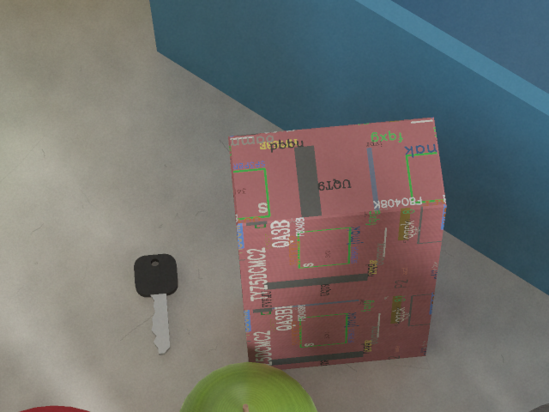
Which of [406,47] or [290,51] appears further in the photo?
[290,51]

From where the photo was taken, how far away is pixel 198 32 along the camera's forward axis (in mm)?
1001

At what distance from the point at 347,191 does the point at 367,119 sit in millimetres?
140

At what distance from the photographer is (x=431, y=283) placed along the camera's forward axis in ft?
2.943

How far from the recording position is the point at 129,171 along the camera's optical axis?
1.026 m

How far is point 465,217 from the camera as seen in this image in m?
0.981

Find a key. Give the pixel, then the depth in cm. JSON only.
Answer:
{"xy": [158, 290], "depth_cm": 99.5}

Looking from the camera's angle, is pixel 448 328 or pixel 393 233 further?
pixel 448 328

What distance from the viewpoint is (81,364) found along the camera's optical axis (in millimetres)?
984

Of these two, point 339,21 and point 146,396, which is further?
point 146,396

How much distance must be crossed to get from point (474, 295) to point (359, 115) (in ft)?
0.359

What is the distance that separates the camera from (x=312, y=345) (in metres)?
0.953

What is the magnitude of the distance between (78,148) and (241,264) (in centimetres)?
20.2

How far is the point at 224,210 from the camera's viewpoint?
1016 mm

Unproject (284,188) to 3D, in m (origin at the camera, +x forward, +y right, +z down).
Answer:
(0.827, 0.004, -0.007)

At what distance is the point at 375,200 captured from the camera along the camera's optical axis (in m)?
0.824

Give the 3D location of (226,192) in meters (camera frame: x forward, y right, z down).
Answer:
(1.020, -0.024, -0.007)

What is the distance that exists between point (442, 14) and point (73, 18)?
0.633ft
